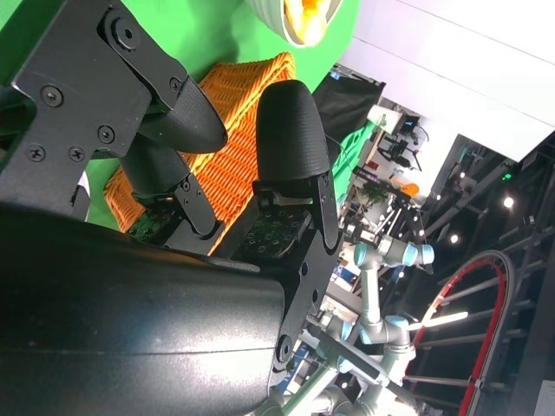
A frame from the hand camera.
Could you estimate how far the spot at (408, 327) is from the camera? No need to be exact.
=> The spot at (408, 327) is at a depth of 66 inches.
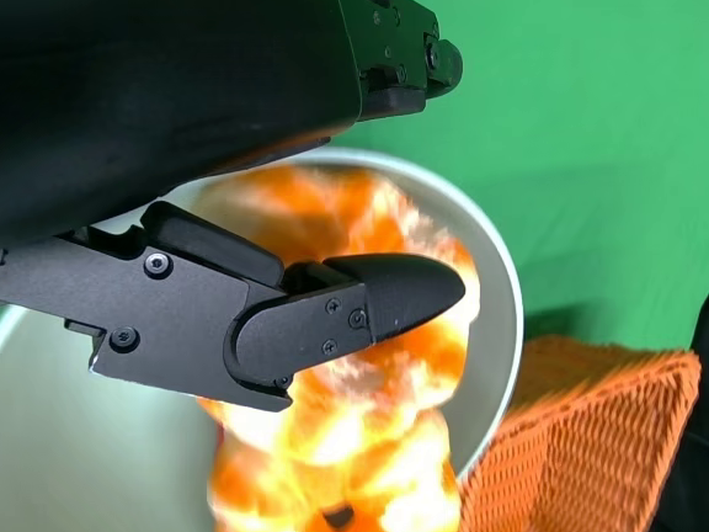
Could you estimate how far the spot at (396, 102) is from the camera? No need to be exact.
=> The spot at (396, 102) is at a depth of 6 inches.
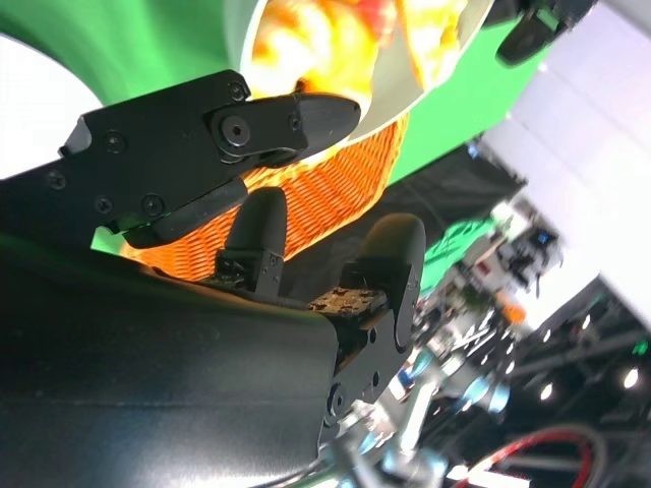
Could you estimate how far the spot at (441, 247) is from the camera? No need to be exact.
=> The spot at (441, 247) is at a depth of 43 inches.
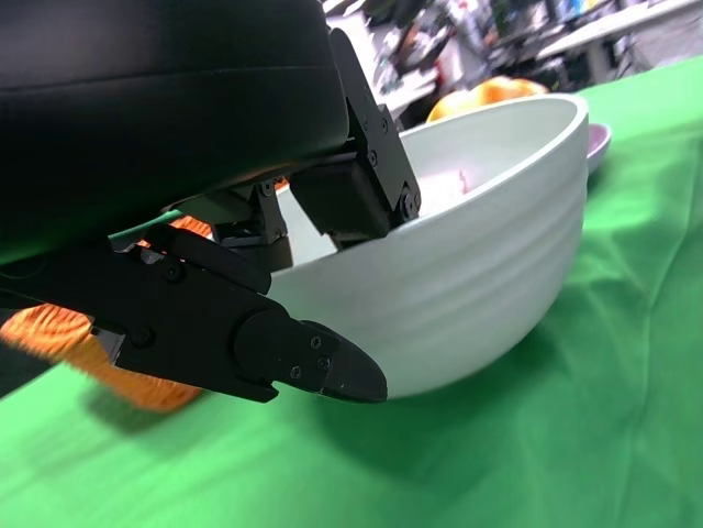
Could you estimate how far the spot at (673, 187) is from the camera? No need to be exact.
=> The spot at (673, 187) is at a depth of 12 inches.
